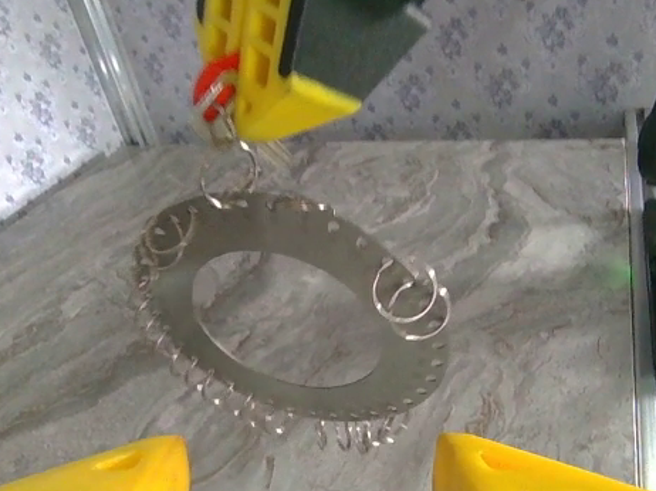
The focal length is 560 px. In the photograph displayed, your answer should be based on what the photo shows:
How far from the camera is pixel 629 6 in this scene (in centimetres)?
60.4

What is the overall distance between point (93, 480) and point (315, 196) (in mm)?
552

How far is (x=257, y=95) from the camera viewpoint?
0.554 feet

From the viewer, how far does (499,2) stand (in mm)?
647

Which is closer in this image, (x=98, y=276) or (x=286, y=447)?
(x=286, y=447)

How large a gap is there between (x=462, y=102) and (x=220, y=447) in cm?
54.5

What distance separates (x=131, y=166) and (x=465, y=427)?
0.627m

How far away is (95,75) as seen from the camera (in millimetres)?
880

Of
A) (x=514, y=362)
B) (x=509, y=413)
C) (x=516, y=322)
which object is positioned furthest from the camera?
(x=516, y=322)

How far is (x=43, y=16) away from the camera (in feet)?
2.576

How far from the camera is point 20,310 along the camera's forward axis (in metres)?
0.532

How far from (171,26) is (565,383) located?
0.736m

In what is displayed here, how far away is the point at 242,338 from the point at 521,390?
21.0cm

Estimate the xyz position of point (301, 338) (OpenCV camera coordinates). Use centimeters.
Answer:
(-2.1, 7.2, 42.9)

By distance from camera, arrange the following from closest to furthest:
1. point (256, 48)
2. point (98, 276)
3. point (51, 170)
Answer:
point (256, 48), point (98, 276), point (51, 170)

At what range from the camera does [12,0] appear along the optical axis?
29.14 inches

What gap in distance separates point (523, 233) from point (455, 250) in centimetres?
6.1

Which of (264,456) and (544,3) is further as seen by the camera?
(544,3)

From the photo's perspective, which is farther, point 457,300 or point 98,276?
point 98,276

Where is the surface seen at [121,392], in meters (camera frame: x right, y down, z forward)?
(-0.157, 0.112, 0.413)

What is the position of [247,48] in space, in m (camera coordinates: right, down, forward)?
(-0.024, -0.059, 0.167)

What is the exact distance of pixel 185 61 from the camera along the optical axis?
0.850m

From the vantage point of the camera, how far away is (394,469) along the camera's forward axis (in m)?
0.322
